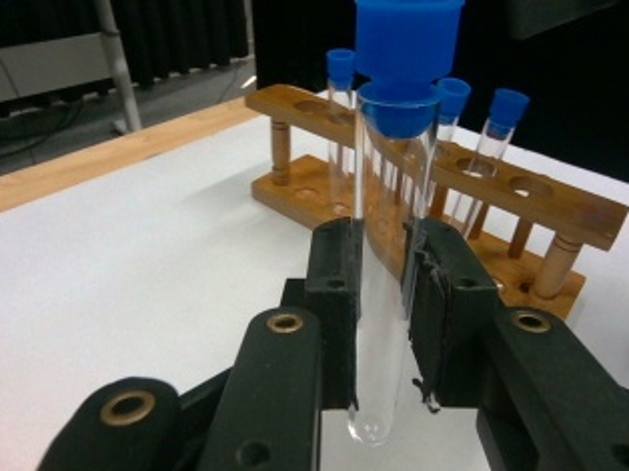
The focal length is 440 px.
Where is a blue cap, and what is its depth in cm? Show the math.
Location: (509, 103)
Edges: (502, 126), (513, 91)
Apparent span = √((513 - 502)² + (126 - 91)²) = 37 px
Actual span ≈ 1.8 cm
Distance from the camera = focal length × actual span / apparent span = 440 × 1.8 / 37 = 21.4 cm
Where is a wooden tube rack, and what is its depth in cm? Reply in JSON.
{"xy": [539, 283], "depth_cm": 24.2}
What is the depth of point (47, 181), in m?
0.390
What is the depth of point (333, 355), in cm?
8.1
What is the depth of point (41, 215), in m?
0.319
